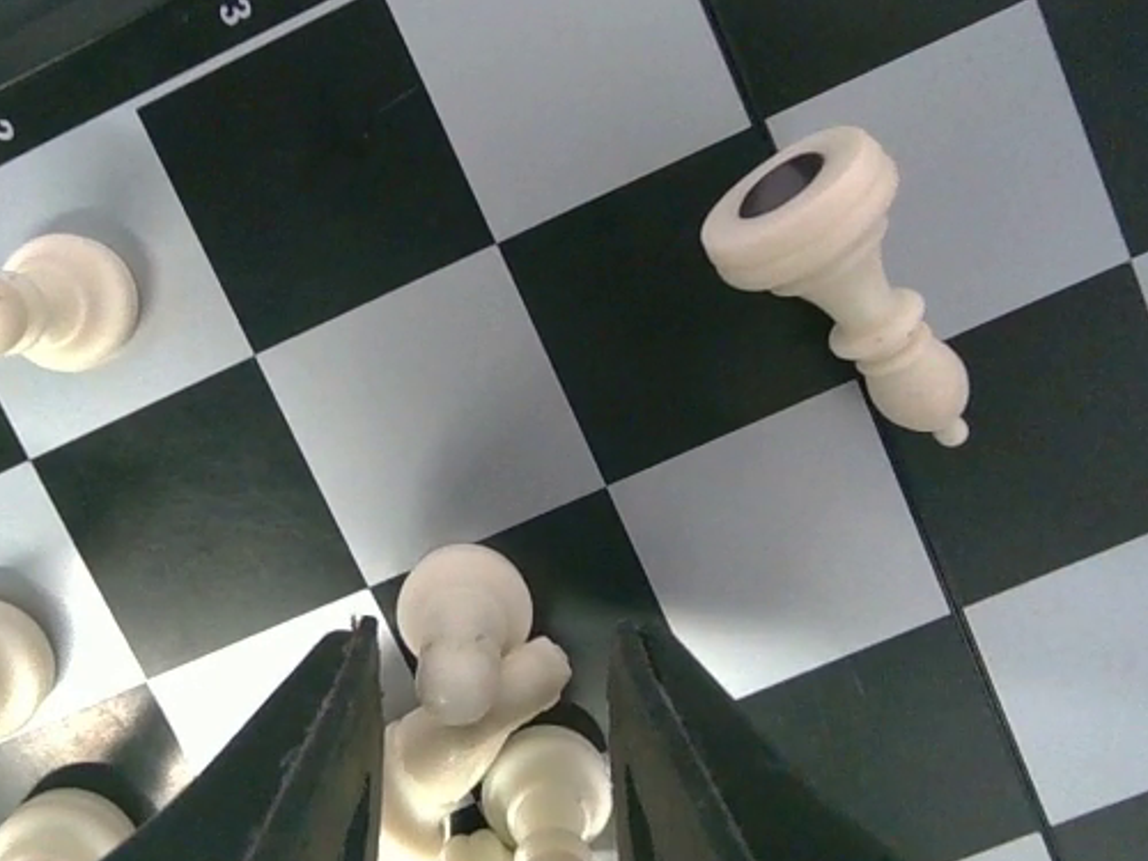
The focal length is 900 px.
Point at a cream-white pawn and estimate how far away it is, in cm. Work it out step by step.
Pixel: (60, 306)
Edges: (34, 239), (34, 361)
Apparent span = 361 - 239 = 122 px
Real span: about 1.4 cm
Depth = focal length * real span / apparent span = 900 * 1.4 / 122 = 10.3 cm
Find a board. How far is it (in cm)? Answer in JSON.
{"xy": [402, 173], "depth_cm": 10.3}
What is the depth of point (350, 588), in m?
0.110
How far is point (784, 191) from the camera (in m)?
0.090
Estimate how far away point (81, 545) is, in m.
0.111
